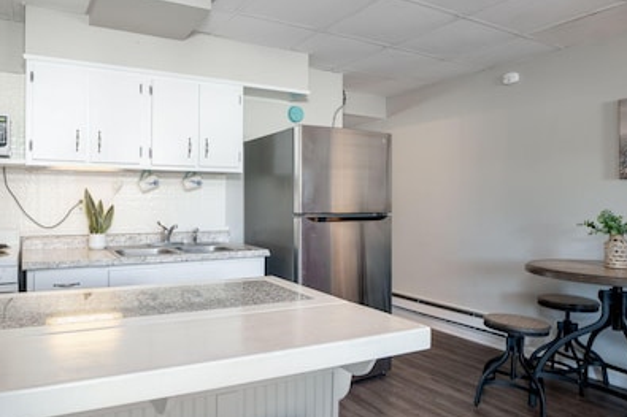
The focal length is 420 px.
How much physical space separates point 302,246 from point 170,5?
179 centimetres

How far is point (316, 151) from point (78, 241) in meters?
1.86

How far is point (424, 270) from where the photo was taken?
15.5ft

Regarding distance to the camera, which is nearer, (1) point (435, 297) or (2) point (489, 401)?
(2) point (489, 401)

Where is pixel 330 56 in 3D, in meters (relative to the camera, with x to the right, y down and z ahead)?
(0.12, -1.32, 3.66)

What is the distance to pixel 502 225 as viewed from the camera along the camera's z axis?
4058 mm

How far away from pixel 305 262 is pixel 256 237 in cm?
61

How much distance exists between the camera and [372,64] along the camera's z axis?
391cm

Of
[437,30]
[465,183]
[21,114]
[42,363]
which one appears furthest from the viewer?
[465,183]

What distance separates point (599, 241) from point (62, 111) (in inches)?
157

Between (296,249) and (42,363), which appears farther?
(296,249)

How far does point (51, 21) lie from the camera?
8.35ft

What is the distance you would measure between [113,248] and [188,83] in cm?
136

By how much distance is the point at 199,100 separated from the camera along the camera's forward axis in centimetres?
310

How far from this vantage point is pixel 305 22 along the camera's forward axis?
2977 millimetres

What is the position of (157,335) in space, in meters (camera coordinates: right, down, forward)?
(-0.38, 0.30, 0.95)

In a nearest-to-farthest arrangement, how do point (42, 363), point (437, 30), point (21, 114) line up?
point (42, 363)
point (21, 114)
point (437, 30)

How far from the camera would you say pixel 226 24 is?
2.96 metres

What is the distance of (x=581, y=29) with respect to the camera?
3.33m

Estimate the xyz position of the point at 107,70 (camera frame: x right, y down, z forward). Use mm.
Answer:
(-1455, -967, 2733)

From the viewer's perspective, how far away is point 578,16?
311 cm

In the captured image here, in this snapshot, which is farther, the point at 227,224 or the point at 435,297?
the point at 435,297

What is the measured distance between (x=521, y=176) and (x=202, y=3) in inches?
119
